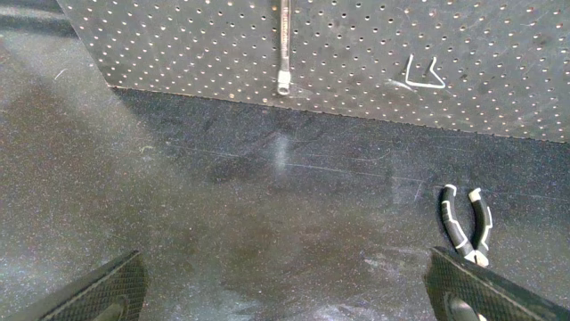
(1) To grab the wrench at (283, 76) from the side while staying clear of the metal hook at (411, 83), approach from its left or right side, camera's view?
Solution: Left
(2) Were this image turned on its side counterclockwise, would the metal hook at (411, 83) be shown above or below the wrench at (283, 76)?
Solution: Above
